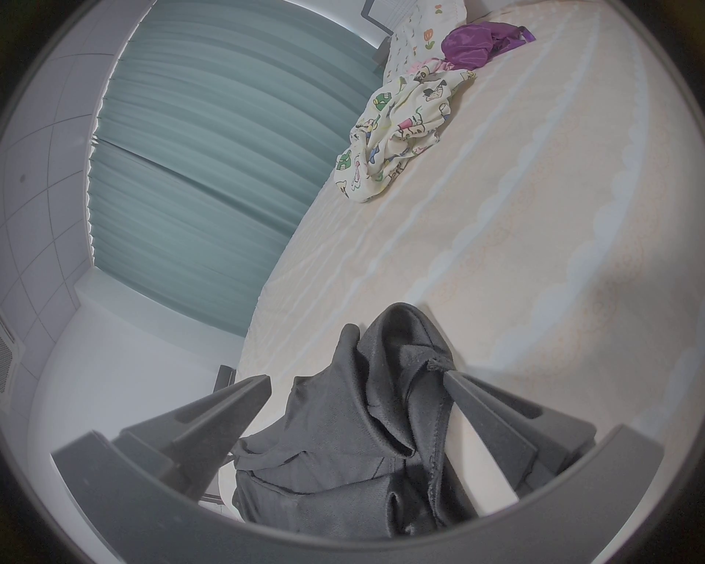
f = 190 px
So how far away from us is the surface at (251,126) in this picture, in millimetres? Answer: approximately 1026 millimetres
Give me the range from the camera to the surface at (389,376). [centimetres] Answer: approximately 11.2 centimetres
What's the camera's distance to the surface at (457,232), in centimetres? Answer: approximately 13.6 centimetres
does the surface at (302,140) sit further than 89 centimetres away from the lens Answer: yes
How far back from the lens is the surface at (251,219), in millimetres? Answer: approximately 1447 millimetres
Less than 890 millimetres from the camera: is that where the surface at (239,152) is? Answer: no
